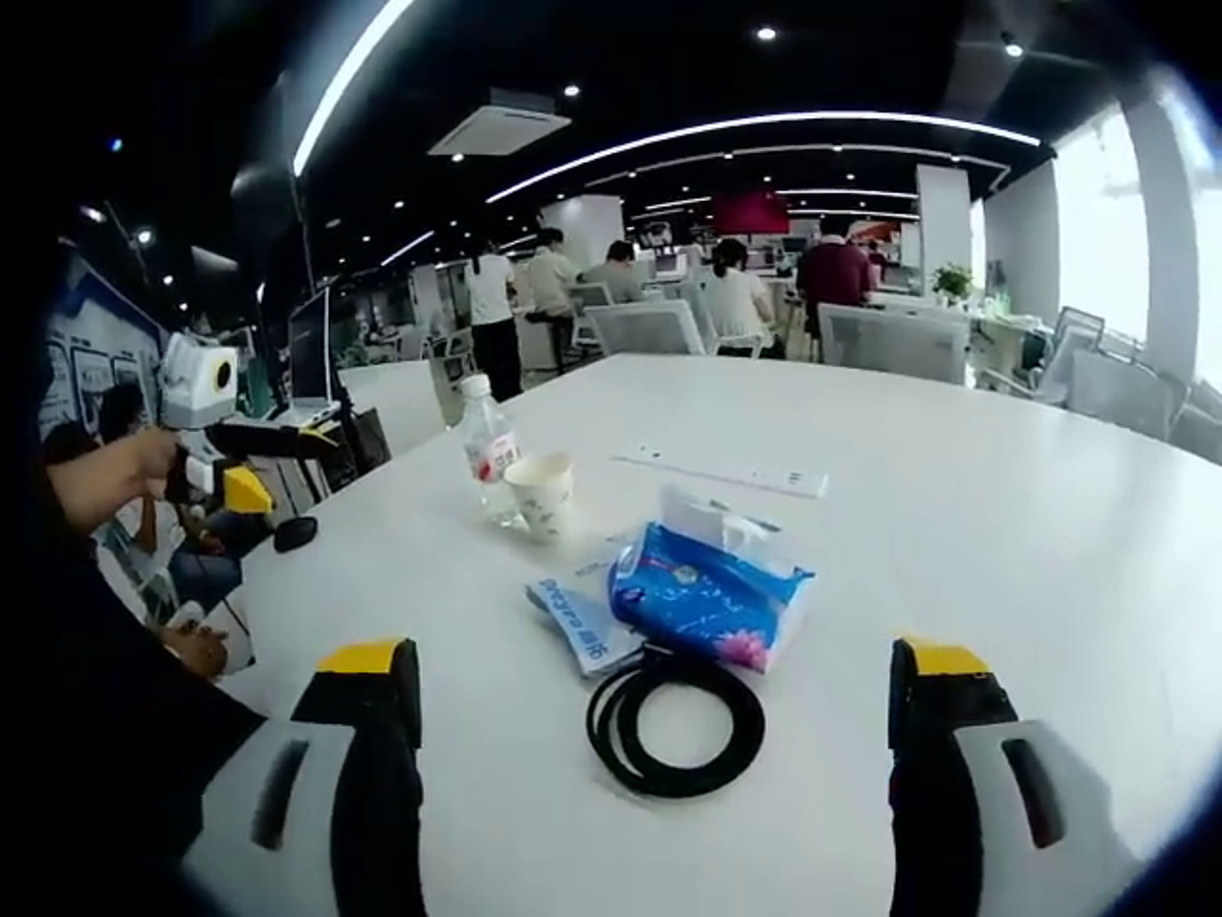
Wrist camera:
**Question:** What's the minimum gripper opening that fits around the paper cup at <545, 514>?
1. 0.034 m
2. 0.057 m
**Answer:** 2.

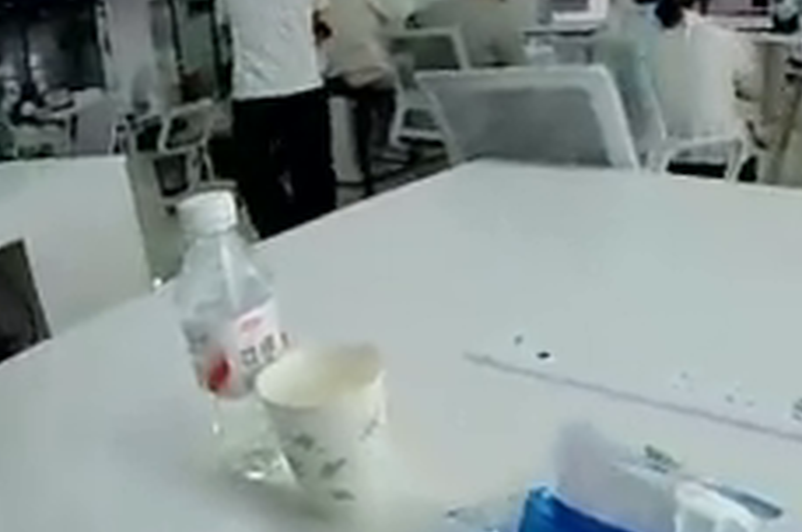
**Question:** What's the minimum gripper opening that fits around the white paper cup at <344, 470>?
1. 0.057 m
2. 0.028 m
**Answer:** 1.

